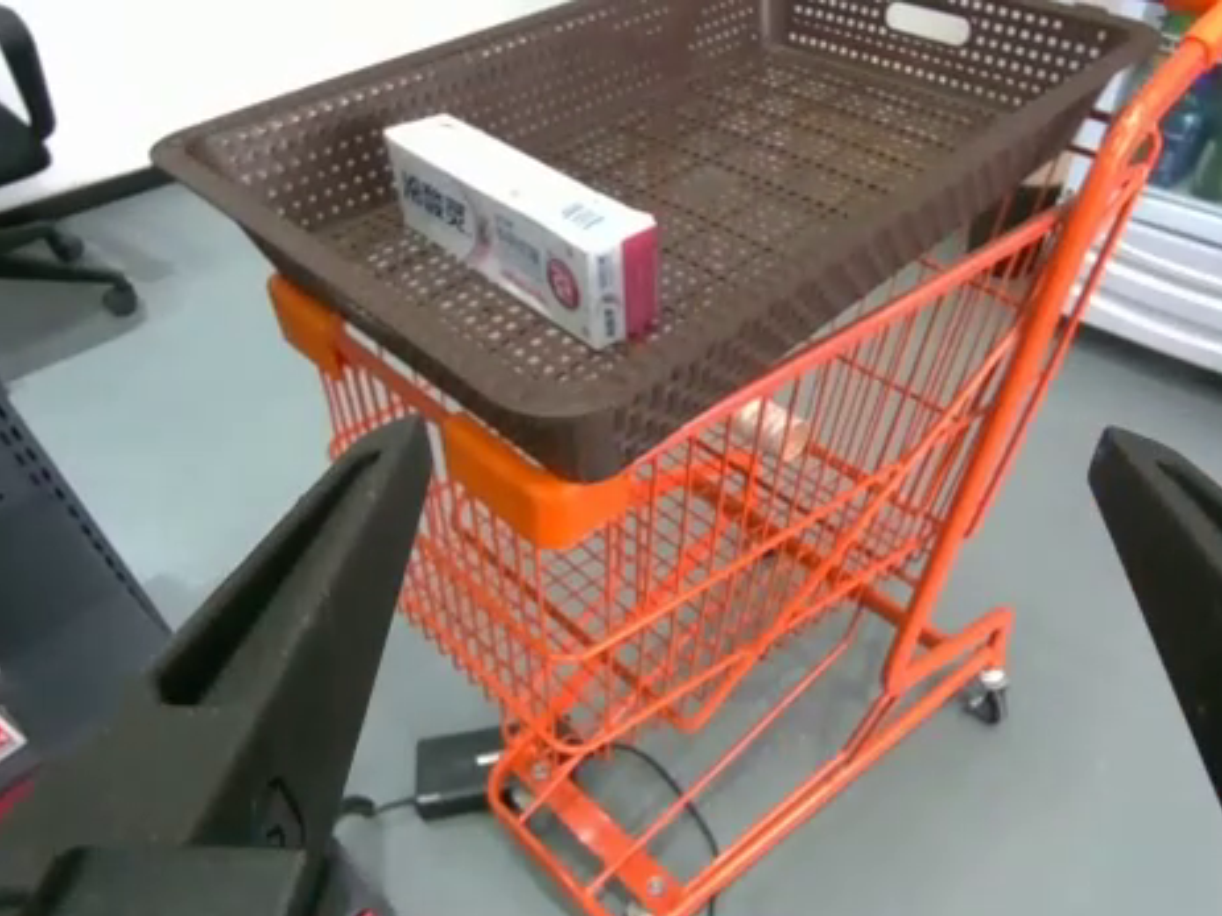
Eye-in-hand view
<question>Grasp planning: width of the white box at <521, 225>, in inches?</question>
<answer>2.6</answer>
